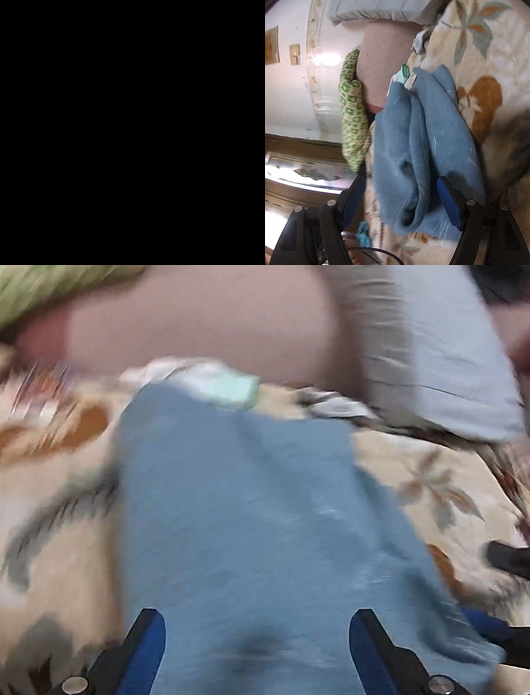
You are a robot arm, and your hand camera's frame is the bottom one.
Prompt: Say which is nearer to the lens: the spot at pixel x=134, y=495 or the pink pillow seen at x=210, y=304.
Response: the spot at pixel x=134, y=495

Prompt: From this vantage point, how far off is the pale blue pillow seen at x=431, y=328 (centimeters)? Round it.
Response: approximately 44cm

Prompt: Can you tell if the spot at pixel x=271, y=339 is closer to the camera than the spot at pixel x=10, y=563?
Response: no

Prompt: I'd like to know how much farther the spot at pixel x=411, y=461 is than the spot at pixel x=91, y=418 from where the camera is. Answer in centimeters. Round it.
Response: approximately 12cm

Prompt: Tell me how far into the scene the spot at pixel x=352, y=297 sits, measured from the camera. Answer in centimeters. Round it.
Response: approximately 49cm

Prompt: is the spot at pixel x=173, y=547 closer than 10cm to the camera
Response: no

